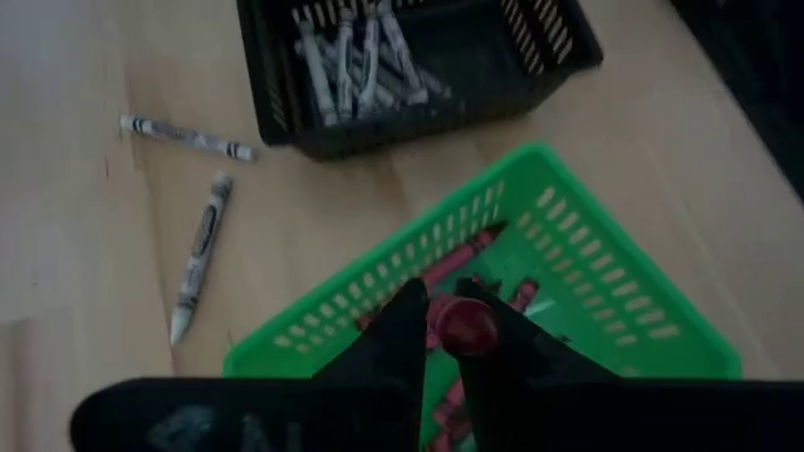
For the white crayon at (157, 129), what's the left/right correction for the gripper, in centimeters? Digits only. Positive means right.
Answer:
-15.3
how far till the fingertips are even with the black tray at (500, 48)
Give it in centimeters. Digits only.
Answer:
17.1
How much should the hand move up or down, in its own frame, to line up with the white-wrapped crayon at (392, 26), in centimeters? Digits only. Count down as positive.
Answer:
-8.4
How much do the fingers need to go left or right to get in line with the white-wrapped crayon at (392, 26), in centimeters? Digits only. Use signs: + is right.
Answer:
-1.7
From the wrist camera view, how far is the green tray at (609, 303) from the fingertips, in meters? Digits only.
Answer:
0.107
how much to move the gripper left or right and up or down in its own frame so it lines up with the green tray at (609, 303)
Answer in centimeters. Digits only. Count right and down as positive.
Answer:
8.0, 3.6
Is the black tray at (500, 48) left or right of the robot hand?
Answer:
right
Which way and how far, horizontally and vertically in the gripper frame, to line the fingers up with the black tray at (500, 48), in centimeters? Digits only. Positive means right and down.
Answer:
4.7, -7.5
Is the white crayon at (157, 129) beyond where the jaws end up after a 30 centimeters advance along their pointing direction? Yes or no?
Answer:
No.
